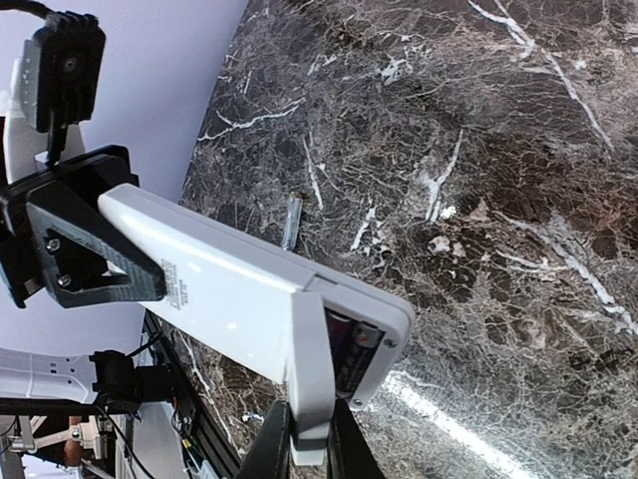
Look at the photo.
Out of the surface at (602, 288) and the surface at (305, 275), which is closer in? Reply in plain English. The surface at (305, 275), I think.
Out of the surface at (321, 90) and the surface at (138, 110), which is closer in? Reply in plain English. The surface at (321, 90), I think.
Out of the surface at (97, 395) and the surface at (495, 49), which is closer in? Reply in plain English. The surface at (495, 49), I think.
Say whether the surface at (473, 14) is located less than 10 cm from the camera that shot this. No
How far from the surface at (495, 49) is the surface at (321, 90)? Reply in plain English. Straight line: 18.7 cm.
